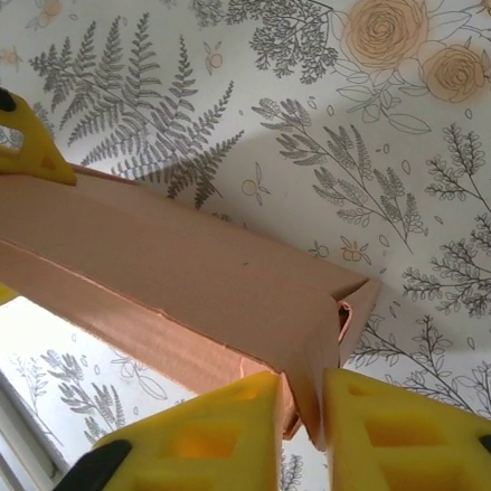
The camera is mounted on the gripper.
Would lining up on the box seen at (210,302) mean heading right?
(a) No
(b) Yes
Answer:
a
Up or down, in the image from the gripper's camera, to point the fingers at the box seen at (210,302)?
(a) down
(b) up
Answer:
b
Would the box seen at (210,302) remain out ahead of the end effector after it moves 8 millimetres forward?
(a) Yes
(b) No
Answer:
a
